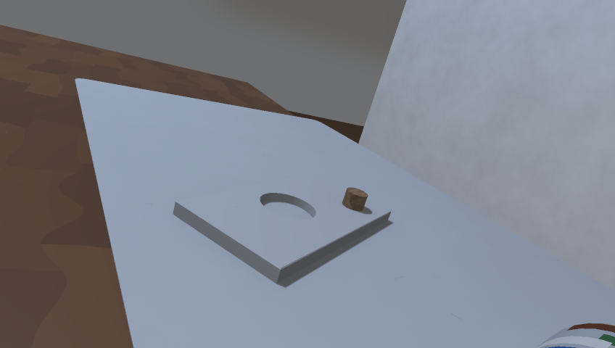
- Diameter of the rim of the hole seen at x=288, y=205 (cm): 4.0
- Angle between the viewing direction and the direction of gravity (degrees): 73
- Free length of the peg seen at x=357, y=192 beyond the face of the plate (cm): 1.2
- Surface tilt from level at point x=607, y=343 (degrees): 18
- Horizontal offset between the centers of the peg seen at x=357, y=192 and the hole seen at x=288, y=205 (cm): 6.0
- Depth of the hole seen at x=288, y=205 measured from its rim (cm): 0.6
